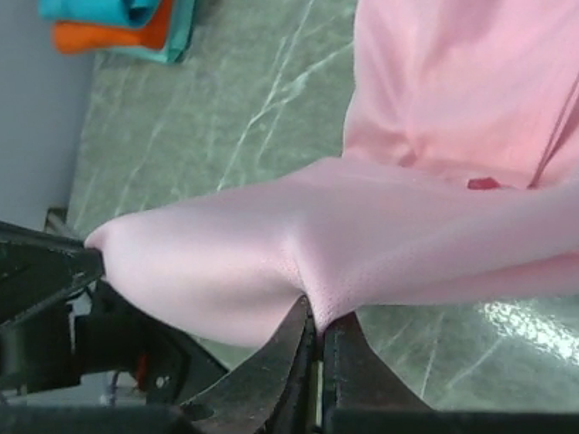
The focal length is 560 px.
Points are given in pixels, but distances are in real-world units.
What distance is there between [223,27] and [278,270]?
0.440 metres

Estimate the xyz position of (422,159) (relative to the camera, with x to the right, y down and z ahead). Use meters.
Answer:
(0.085, -0.037, 0.351)

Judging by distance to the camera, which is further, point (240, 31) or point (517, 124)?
point (240, 31)

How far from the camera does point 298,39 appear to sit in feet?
1.513

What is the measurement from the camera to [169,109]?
0.602 meters

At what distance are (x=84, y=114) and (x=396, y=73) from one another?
0.556 meters

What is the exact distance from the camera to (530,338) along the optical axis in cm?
30.5

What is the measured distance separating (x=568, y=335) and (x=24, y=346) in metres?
0.448

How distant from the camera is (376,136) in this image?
1.236 ft

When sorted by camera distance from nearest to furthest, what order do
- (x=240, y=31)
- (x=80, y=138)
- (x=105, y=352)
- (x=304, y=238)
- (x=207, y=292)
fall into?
(x=304, y=238) → (x=207, y=292) → (x=240, y=31) → (x=105, y=352) → (x=80, y=138)

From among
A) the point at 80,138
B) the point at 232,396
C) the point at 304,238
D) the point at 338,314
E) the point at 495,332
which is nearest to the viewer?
the point at 232,396

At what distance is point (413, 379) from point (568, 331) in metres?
0.110

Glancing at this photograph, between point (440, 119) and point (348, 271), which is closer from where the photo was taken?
point (348, 271)

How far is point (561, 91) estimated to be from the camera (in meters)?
0.286

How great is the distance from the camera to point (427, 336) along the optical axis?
35.5 cm

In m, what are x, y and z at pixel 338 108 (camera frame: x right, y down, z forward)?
(0.038, -0.082, 0.424)

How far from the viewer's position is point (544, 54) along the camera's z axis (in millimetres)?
305

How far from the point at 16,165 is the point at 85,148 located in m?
0.105

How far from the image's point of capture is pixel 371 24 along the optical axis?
1.272 ft

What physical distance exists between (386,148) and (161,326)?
1.097ft

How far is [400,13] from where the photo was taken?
14.75 inches

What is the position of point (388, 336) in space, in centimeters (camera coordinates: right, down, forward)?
(6.9, 8.3, 37.9)

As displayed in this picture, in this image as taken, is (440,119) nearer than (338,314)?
No
